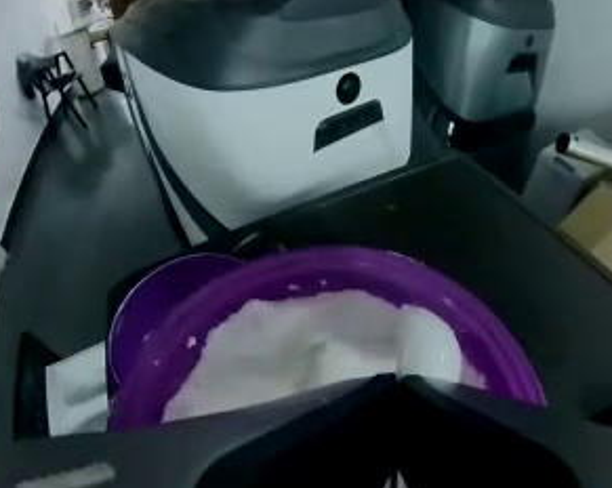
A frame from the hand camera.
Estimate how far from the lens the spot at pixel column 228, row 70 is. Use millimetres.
395
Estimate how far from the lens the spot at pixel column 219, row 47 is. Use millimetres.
383
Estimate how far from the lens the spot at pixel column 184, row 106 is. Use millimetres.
442
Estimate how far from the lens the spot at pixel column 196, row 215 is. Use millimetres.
629
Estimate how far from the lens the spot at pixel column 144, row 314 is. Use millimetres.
324
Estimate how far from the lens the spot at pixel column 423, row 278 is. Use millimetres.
137
